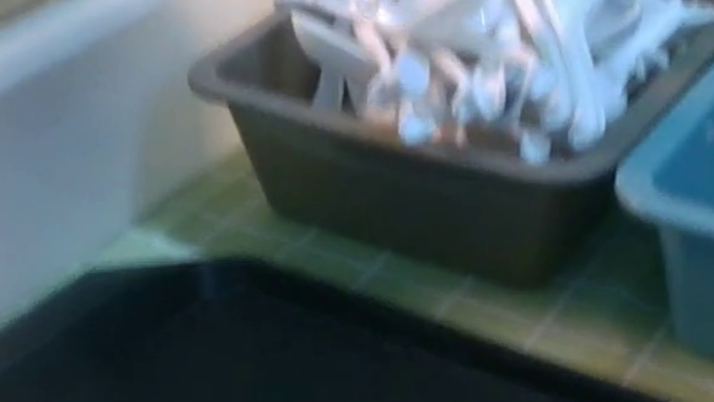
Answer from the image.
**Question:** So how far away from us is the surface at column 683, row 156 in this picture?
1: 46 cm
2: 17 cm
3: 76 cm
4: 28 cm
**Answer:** 1: 46 cm

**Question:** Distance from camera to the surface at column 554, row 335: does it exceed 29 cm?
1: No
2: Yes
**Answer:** 2: Yes

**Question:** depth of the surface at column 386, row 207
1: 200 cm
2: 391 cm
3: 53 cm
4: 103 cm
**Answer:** 3: 53 cm

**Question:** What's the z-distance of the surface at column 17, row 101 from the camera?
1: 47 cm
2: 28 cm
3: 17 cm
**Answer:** 1: 47 cm

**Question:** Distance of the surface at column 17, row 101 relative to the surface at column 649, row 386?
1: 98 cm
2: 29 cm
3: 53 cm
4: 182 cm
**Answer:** 2: 29 cm

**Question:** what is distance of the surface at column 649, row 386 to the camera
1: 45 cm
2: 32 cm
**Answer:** 1: 45 cm

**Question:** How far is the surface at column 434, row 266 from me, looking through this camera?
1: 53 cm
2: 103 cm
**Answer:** 1: 53 cm

